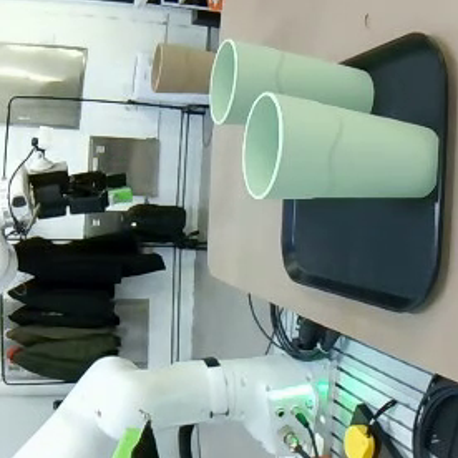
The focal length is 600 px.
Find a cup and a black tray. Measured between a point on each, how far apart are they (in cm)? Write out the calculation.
Cup: pixel (248, 70), depth ≈ 54.3 cm
Black tray: pixel (365, 251), depth ≈ 63.6 cm
Gap in the image plane ≈ 20.5 cm
Depth gap = 63.6 - 54.3 = 9.3 cm
Distance = sqrt(gap in the image plane^2 + depth gap^2) = sqrt(20.5^2 + 9.3^2) = 22.5 cm
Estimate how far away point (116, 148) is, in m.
4.114
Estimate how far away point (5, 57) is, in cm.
368.0
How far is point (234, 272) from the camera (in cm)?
103.5
